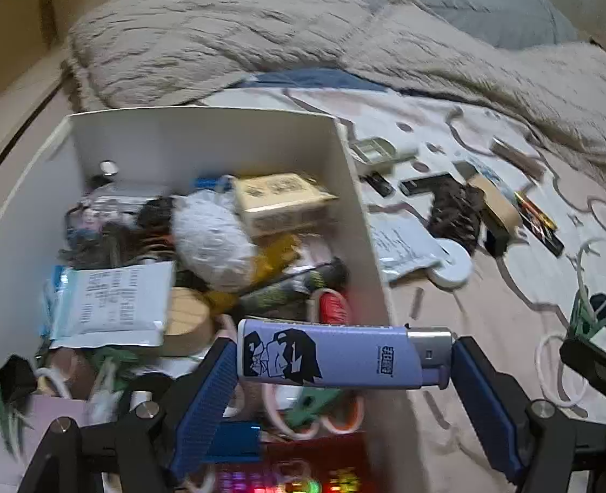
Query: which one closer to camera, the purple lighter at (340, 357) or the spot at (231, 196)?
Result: The purple lighter at (340, 357).
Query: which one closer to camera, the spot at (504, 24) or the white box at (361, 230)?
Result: The white box at (361, 230).
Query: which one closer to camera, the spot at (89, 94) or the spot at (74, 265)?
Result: The spot at (74, 265).
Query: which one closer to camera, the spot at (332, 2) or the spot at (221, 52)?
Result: The spot at (221, 52).
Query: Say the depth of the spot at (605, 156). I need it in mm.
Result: About 431 mm.
